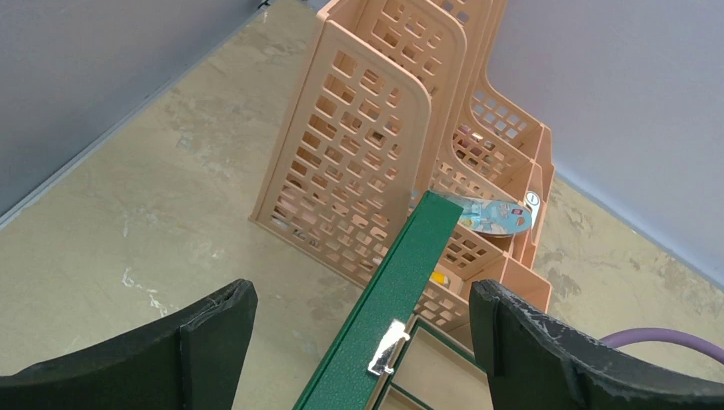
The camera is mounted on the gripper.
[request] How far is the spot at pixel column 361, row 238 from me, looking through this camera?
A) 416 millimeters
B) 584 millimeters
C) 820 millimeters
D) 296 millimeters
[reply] A
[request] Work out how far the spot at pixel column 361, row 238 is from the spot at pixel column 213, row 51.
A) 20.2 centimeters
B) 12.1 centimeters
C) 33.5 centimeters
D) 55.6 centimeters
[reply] C
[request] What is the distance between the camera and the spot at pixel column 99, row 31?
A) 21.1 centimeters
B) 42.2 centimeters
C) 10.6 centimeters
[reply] B
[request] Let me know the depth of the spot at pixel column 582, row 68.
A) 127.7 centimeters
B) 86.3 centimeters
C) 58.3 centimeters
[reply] C
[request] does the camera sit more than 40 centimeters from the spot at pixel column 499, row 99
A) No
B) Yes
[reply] B
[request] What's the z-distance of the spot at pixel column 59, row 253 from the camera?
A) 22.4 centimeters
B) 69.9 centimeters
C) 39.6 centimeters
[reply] C
